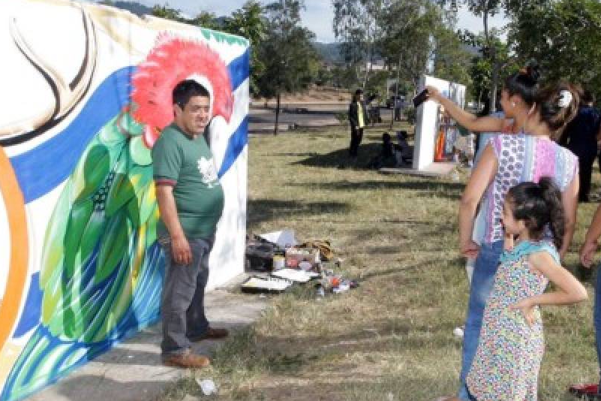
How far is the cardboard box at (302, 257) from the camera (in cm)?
634.4
